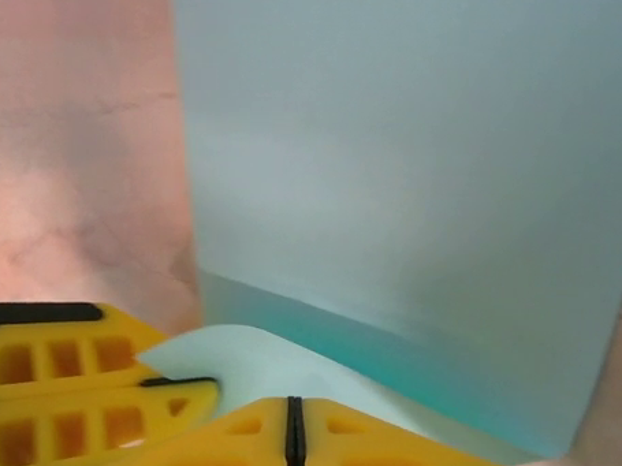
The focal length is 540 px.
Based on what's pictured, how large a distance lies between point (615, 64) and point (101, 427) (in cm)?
12.4

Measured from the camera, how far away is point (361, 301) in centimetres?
11.1

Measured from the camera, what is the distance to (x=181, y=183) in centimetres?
14.3

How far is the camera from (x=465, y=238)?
92 millimetres

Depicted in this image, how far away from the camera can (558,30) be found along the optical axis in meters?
0.07

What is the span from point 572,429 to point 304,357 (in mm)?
57

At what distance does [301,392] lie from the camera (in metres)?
0.13

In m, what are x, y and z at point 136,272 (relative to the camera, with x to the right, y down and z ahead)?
(-0.057, 0.013, 0.172)

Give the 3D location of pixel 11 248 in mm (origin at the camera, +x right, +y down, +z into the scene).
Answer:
(-144, 7, 251)

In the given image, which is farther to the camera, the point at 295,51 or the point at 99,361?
the point at 99,361

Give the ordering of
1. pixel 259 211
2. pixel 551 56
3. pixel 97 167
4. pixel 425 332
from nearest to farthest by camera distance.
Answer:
pixel 551 56 → pixel 425 332 → pixel 259 211 → pixel 97 167

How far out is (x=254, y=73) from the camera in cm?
11.5

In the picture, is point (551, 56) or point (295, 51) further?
point (295, 51)

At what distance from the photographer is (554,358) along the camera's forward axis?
3.42 inches

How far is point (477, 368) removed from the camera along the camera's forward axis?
3.80 inches

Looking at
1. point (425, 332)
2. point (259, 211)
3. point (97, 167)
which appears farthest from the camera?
point (97, 167)

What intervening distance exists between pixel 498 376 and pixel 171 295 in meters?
0.10

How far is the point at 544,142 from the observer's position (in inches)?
3.12

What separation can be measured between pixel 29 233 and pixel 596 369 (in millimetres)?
223

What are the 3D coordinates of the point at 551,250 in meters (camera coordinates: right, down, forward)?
(0.036, 0.003, 0.083)

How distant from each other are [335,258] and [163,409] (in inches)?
2.39

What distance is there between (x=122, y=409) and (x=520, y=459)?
8.9 centimetres

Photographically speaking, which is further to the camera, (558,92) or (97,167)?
(97,167)
